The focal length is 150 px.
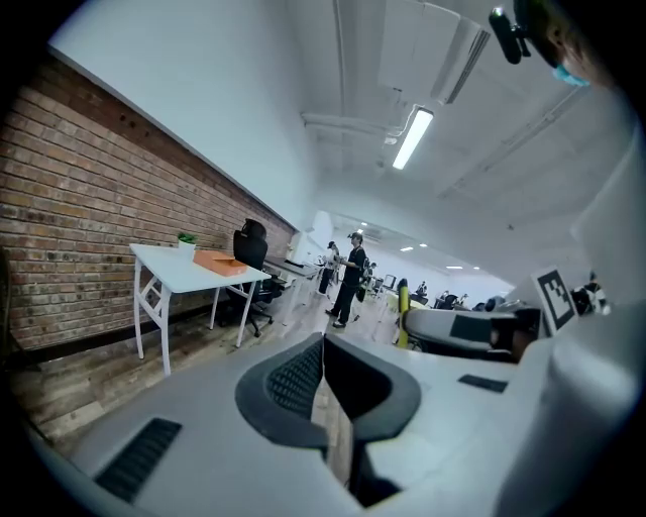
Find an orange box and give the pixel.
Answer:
[220,264]

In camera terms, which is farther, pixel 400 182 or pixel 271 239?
pixel 400 182

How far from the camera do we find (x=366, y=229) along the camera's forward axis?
15.660 feet

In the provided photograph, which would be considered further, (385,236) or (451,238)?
(385,236)

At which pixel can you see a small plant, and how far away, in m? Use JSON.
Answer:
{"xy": [187, 239], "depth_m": 0.738}

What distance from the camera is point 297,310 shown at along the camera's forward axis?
8.686 ft

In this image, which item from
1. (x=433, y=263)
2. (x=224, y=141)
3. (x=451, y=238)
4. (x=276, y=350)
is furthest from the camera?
(x=433, y=263)

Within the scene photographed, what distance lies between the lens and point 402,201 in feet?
10.605

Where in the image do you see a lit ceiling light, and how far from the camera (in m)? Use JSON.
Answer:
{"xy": [414, 138], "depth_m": 1.530}

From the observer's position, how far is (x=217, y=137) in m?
0.813

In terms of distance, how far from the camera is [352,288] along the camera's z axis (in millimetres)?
2741

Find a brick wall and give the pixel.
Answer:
(72, 233)

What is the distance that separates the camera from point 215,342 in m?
1.136

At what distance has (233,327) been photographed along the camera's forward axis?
147.1cm

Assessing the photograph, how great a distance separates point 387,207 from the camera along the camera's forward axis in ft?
10.784

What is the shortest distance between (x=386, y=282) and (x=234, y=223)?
456.0 cm

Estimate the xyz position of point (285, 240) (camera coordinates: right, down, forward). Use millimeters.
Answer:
(-787, -367, 3133)

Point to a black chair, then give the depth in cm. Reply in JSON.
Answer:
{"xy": [250, 244], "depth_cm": 137.3}

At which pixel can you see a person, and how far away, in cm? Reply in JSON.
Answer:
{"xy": [351, 279], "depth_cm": 272.3}

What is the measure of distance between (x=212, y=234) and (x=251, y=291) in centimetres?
70.6

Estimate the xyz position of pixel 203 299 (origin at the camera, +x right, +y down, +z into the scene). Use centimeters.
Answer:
(-133.5, 46.1, 142.4)

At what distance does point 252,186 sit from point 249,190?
0.060 meters

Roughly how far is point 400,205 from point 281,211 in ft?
8.850
